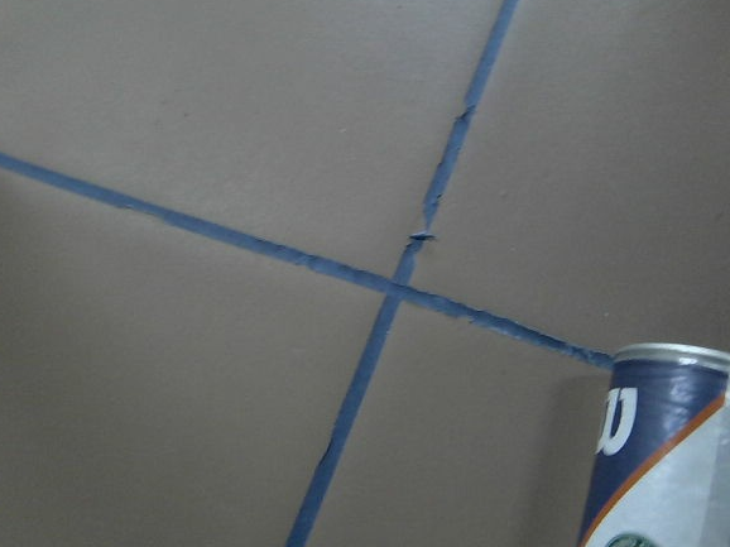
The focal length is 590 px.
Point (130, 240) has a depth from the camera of 0.381 meters.
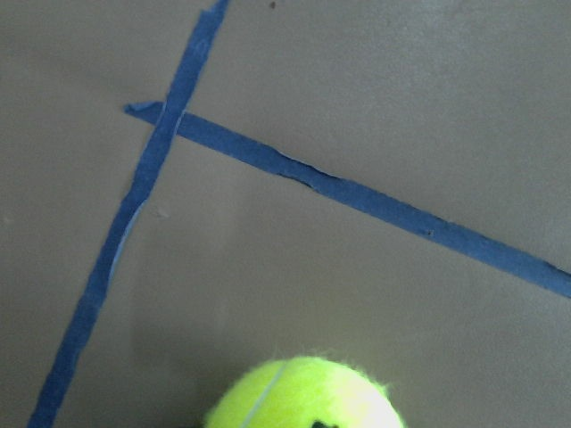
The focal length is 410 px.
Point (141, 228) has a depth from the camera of 0.169 meters.
